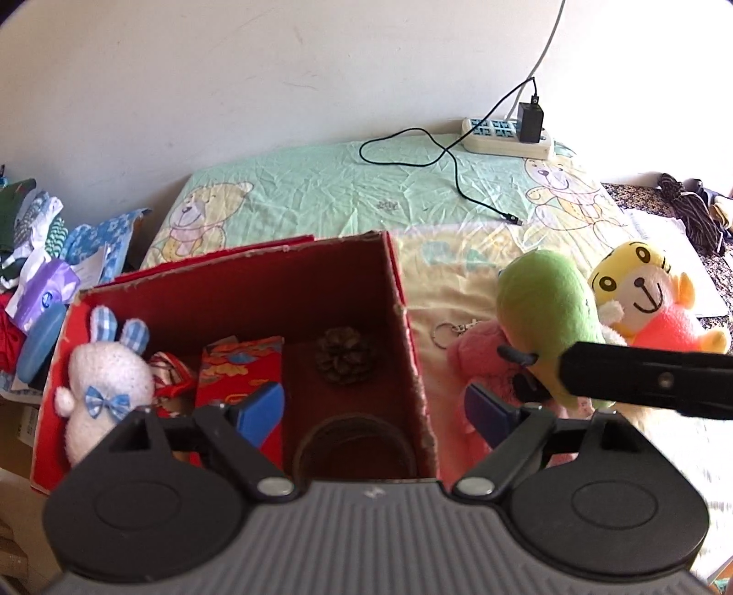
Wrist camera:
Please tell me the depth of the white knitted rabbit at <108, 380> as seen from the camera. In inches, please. 7.5 in
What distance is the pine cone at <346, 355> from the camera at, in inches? 10.9 in
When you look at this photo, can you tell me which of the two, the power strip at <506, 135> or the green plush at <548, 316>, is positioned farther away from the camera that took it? the power strip
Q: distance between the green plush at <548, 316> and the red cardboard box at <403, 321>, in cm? 10.1 cm
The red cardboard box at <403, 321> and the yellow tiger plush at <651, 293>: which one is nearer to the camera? the red cardboard box
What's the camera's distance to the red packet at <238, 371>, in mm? 265 mm
